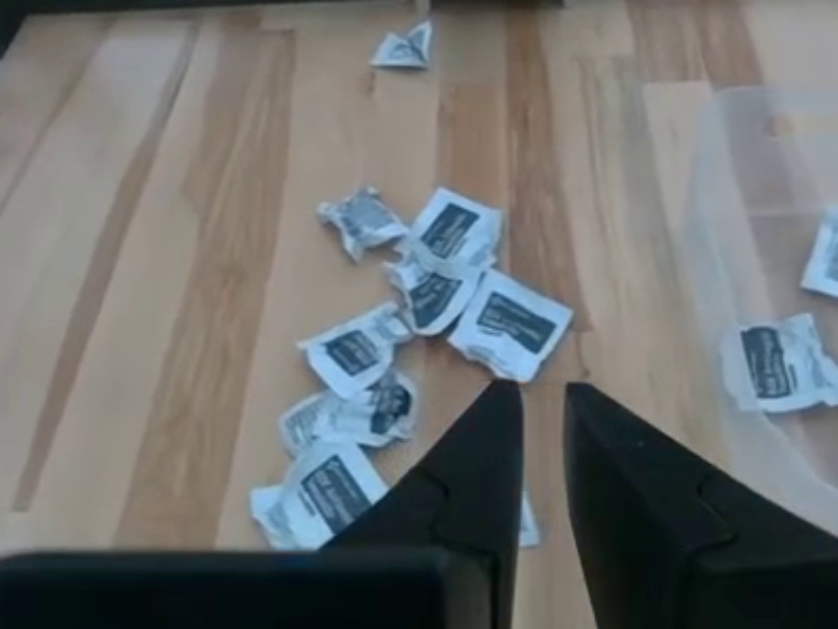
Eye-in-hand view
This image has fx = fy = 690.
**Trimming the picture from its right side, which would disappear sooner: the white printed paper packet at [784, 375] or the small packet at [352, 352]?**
The white printed paper packet.

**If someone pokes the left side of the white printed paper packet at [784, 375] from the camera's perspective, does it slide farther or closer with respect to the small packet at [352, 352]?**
Farther.

